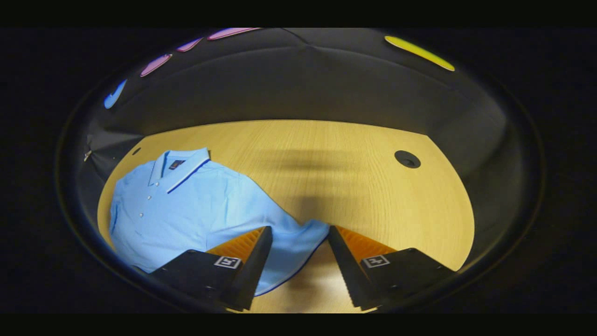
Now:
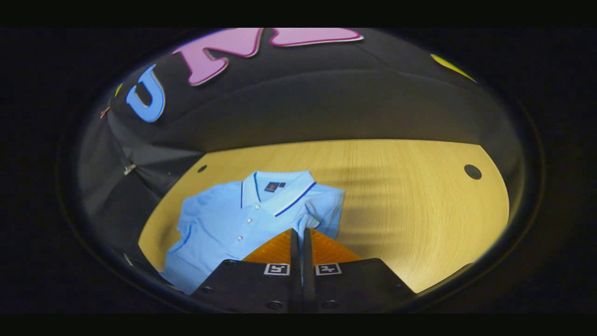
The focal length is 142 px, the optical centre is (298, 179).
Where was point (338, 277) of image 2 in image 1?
on the gripper
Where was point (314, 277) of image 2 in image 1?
on the gripper
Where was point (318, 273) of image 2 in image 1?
on the gripper
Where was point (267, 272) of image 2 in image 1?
on the gripper
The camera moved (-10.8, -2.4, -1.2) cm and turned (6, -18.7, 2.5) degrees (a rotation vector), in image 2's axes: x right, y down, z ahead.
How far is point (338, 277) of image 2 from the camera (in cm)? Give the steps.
In image 1: it moves with the camera, so can't triangulate
Estimated depth ≈ 5.5 cm
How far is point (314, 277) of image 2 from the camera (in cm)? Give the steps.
In image 1: it moves with the camera, so can't triangulate
Estimated depth ≈ 5.8 cm
